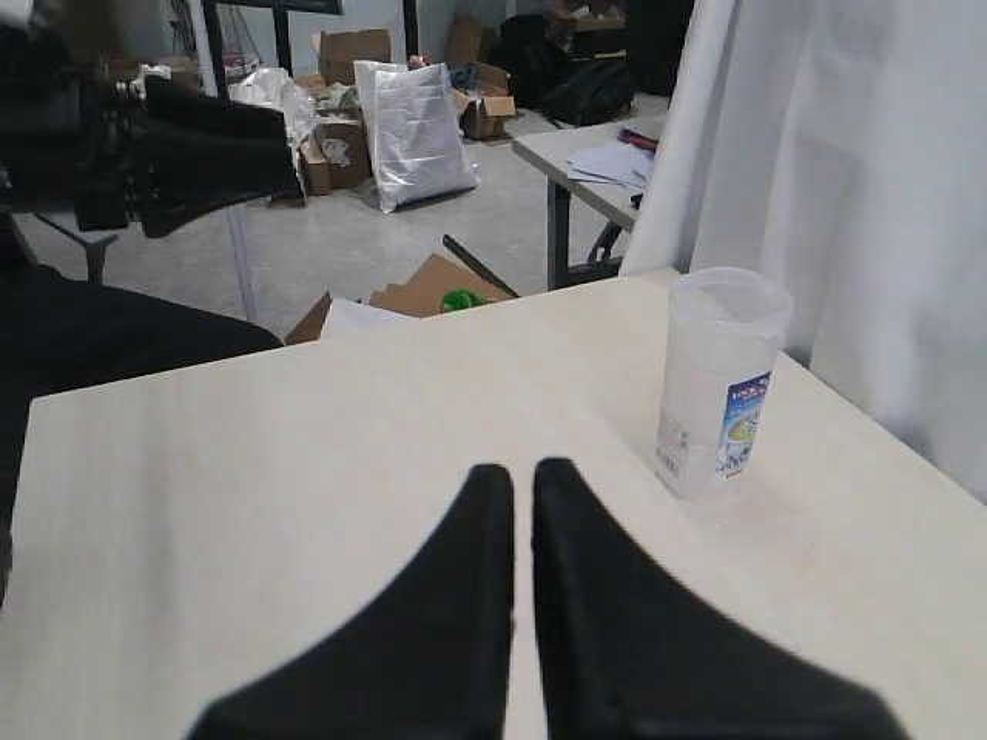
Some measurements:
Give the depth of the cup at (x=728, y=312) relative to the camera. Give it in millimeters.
The camera is 573 millimeters from the cup at (x=728, y=312).
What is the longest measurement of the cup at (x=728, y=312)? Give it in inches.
It measures roughly 6.7 inches.
